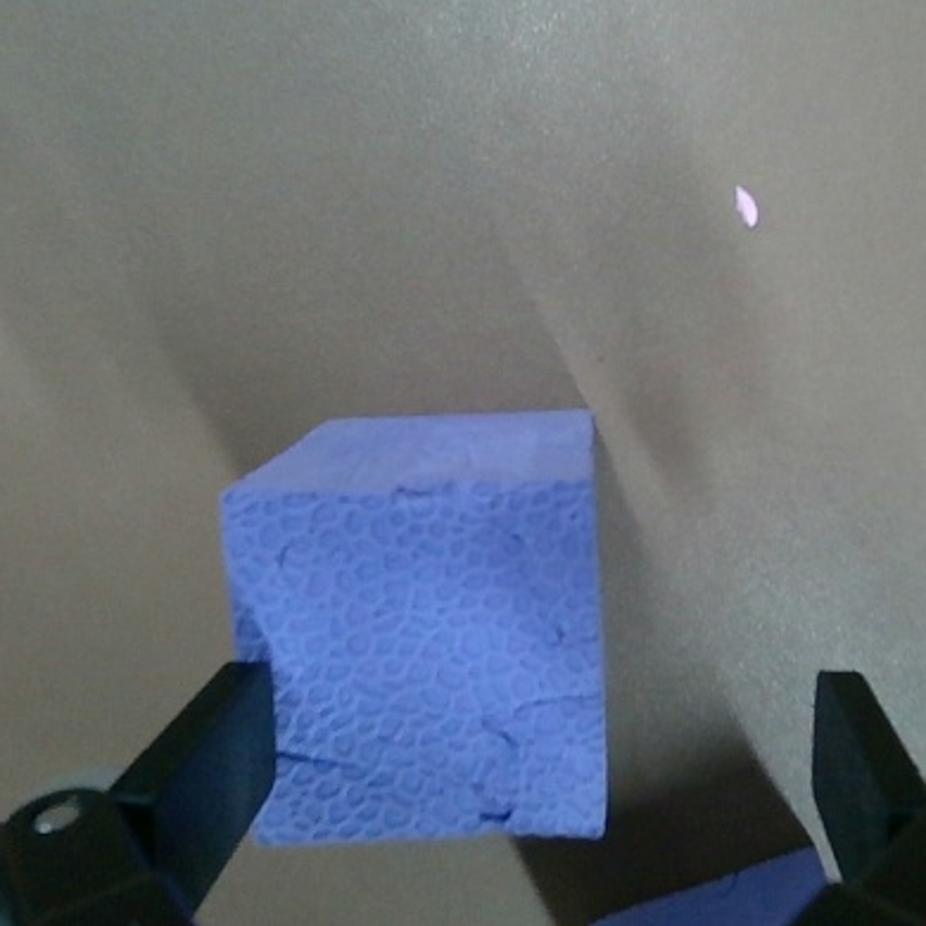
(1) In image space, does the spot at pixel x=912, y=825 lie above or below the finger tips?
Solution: In the image, the spot at pixel x=912, y=825 is below the finger tips.
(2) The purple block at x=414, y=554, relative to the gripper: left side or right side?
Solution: With the gripper as reference, the purple block at x=414, y=554 sits to the left.
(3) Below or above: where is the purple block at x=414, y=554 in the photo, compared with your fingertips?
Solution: In the photo, the purple block at x=414, y=554 is above the fingertips.
